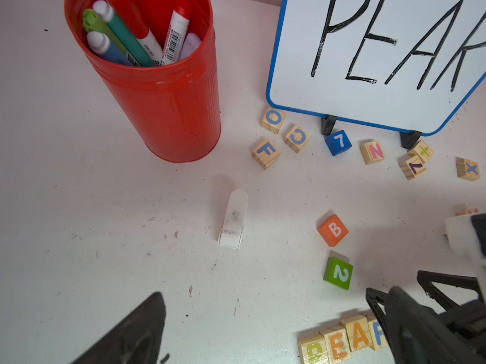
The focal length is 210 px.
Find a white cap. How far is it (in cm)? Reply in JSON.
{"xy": [98, 41], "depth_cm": 16.2}
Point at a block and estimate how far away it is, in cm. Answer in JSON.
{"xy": [337, 274], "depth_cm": 27.0}
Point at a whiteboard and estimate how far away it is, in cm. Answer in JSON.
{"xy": [449, 40], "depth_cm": 26.7}
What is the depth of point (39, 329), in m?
0.210
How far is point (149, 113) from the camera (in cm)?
18.3
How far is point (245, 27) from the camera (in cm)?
37.7
